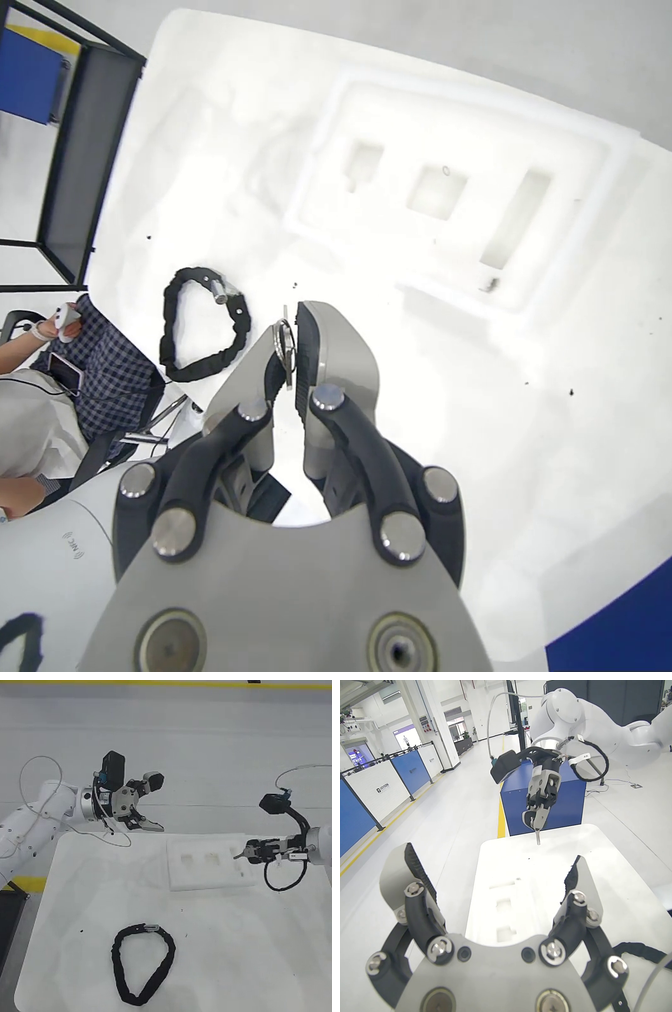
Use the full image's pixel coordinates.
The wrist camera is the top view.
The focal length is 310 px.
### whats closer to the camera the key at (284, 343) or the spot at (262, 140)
The key at (284, 343), I think.

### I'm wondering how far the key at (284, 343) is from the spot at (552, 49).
Around 115.3 cm.

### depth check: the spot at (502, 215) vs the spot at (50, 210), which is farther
The more distant is the spot at (50, 210).

